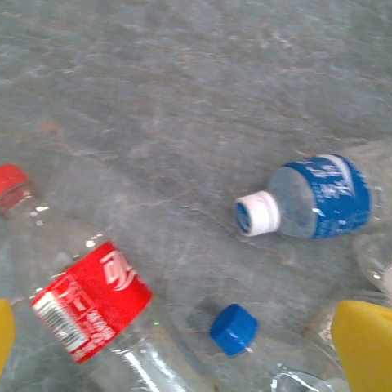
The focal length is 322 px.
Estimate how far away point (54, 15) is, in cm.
28.2
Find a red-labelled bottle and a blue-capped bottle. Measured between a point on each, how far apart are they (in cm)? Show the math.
Red-labelled bottle: pixel (86, 306), depth ≈ 17.5 cm
Blue-capped bottle: pixel (233, 329), depth ≈ 20.3 cm
Difference across the image ≈ 9.0 cm
Depth difference = 20.3 - 17.5 = 2.8 cm
Straight-line distance = √(difference across the image² + depth difference²) = √(9.0² + 2.8²) = 9.4 cm
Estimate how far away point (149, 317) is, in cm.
19.2
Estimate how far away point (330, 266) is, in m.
0.276
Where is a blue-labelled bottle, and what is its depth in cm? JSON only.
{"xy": [319, 196], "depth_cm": 22.0}
